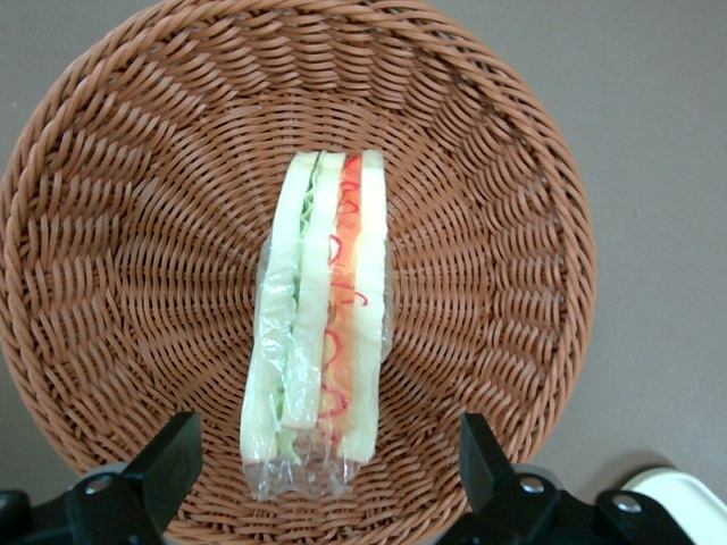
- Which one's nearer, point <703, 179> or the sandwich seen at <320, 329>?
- The sandwich seen at <320, 329>.
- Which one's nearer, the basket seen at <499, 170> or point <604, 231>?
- The basket seen at <499, 170>.
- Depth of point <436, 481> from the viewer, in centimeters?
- 24.5 centimeters.
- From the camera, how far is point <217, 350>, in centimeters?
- 25.8 centimeters.
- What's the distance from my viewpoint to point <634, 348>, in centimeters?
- 28.8 centimeters.
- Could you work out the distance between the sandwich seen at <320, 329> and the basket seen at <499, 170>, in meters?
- 0.131 meters.
